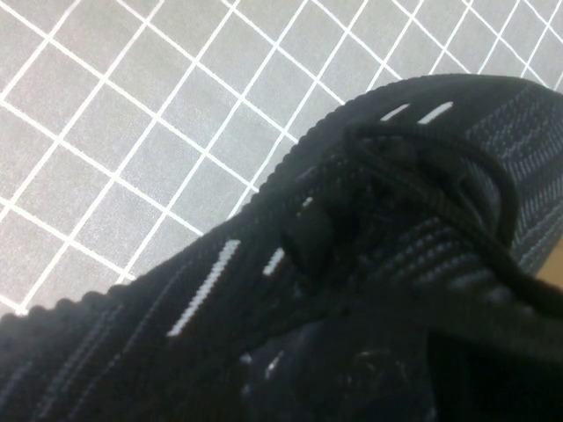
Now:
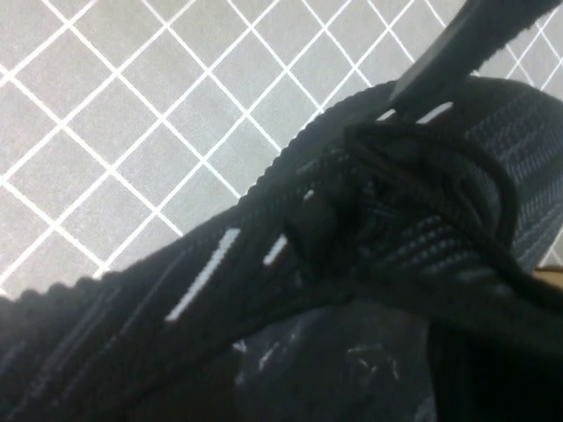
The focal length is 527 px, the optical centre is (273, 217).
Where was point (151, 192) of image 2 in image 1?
[158, 192]
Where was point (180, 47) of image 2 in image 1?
[164, 41]
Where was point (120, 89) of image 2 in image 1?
[110, 94]
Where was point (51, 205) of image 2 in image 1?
[62, 221]
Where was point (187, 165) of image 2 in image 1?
[190, 160]
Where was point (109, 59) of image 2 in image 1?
[94, 66]
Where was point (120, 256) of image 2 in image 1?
[137, 260]
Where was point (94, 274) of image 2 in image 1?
[115, 282]
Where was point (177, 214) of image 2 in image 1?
[187, 211]
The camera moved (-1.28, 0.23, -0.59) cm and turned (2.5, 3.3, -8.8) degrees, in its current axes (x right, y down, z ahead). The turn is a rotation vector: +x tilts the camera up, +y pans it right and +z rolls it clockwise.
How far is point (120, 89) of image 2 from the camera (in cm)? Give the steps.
Same point in image 1: (110, 94)
Lens distortion: small
Corrected for the turn = (110, 94) rotated by (-2.5, -3.3, 8.8) degrees = (97, 90)
Disparity in x = 97 − 120 = -23 px
Pixels from centre = 97 − 273 = -176 px
Depth = (focal length × move right − pixels from centre × move ahead) / disparity = (527 × (-1.28) − (-176) × (-0.59)) / (-23) = (-674.56 − 103.84) / (-23) = -778.4 / (-23) = 33.8 cm
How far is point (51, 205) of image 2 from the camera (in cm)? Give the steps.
Same point in image 1: (62, 221)
Lens distortion: small
Corrected for the turn = (62, 221) rotated by (-2.5, -3.3, 8.8) degrees = (26, 209)
Disparity in x = 26 − 51 = -25 px
Pixels from centre = 26 − 273 = -247 px
Depth = (focal length × move right − pixels from centre × move ahead) / disparity = (527 × (-1.28) − (-247) × (-0.59)) / (-25) = (-674.56 − 145.73) / (-25) = -820.29 / (-25) = 32.8 cm
